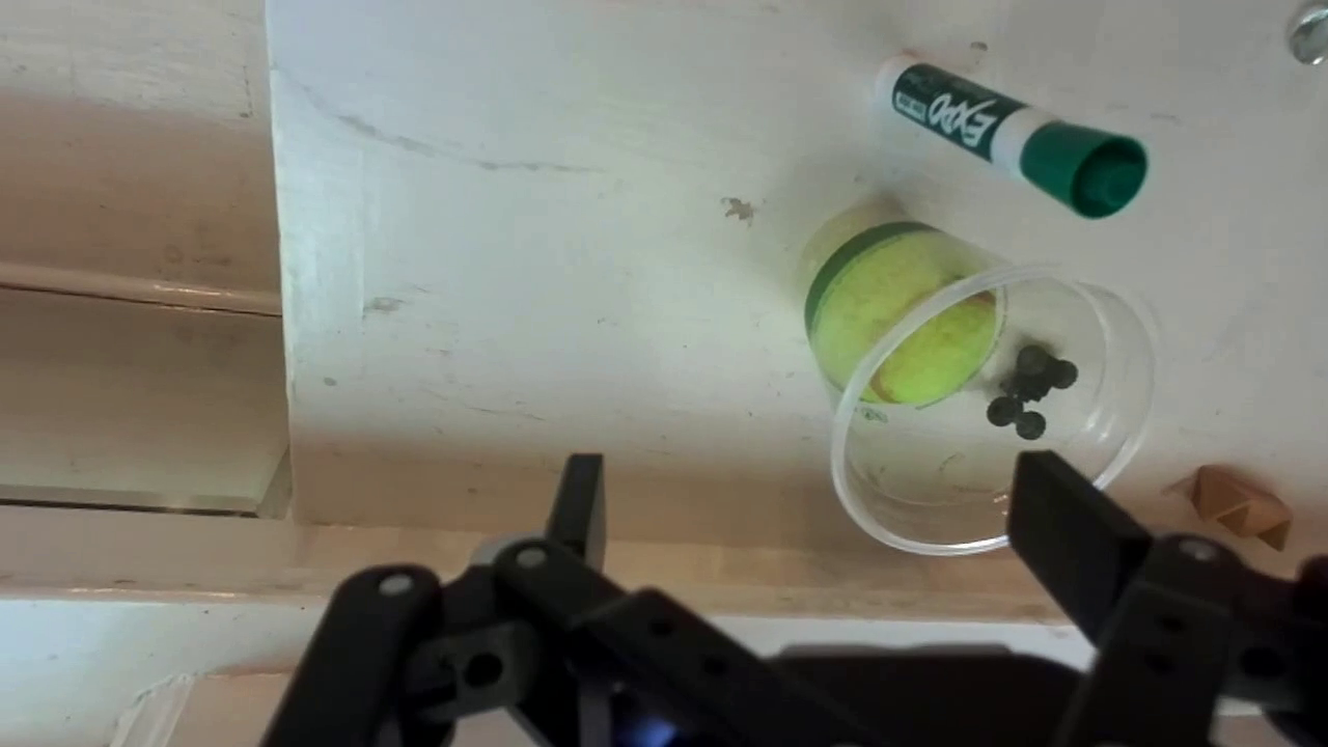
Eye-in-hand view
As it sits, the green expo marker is 0.120 meters tall.
